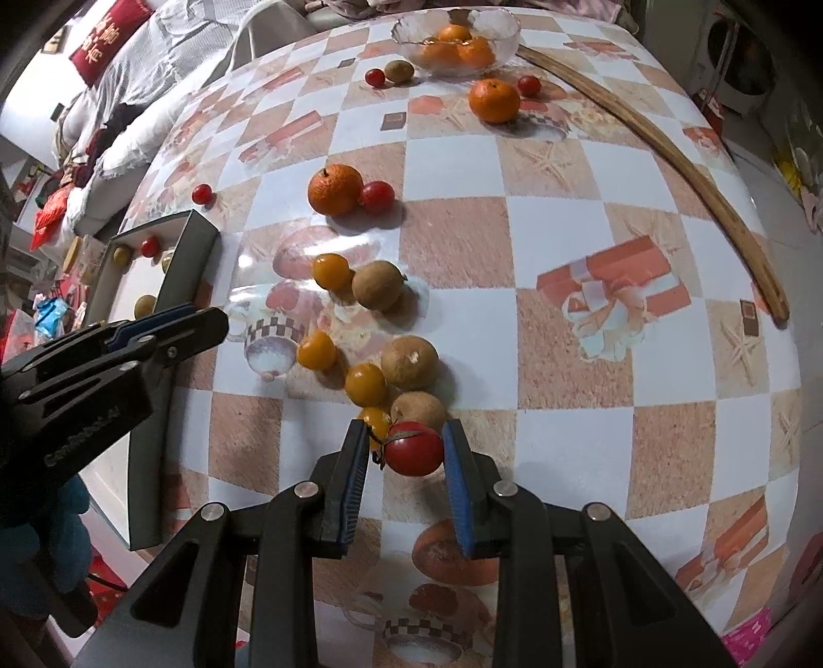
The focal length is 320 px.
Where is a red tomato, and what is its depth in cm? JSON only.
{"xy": [415, 446], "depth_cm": 10.9}
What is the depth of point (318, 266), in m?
0.170
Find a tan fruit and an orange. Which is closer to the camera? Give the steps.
Tan fruit: pixel (410, 360), depth ≈ 14.0 cm
Orange: pixel (493, 98), depth ≈ 16.2 cm
Depths: 14.0 < 16.2
Closer to the camera: tan fruit
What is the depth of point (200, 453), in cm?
18.6
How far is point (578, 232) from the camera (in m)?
0.157
